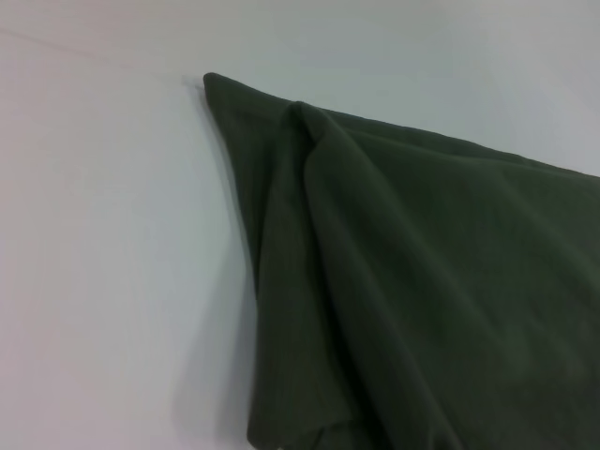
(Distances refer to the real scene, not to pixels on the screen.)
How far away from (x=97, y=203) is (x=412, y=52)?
30.9 cm

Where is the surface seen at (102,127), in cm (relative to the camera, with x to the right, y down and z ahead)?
(-8.3, -4.4, 25.1)

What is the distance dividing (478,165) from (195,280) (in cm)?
21.7

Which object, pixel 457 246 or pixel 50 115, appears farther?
pixel 457 246

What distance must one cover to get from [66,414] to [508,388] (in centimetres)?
18.9

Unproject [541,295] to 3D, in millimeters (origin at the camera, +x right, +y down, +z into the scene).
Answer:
(139, 38, 324)

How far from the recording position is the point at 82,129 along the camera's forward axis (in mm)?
245

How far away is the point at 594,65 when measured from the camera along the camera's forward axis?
2.138 feet

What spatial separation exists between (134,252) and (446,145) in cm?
23.1

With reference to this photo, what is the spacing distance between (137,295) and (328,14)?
0.958ft

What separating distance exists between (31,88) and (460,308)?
0.724 feet

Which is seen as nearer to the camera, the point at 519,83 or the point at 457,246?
the point at 457,246

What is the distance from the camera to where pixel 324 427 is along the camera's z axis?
212 millimetres

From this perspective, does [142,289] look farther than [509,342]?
No

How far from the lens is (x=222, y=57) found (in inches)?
12.83

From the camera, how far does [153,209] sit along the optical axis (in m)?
0.235

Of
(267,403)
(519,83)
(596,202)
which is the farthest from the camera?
(519,83)

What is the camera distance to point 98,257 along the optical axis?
21.0 cm

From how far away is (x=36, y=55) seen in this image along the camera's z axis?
0.260 m

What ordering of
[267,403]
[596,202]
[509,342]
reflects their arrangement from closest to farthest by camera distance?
[267,403] → [509,342] → [596,202]

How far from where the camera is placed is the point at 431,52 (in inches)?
18.25

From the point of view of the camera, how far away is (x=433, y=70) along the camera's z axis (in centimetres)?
44.3

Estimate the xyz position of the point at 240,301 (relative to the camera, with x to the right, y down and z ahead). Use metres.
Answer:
(-0.021, 0.029, 0.226)
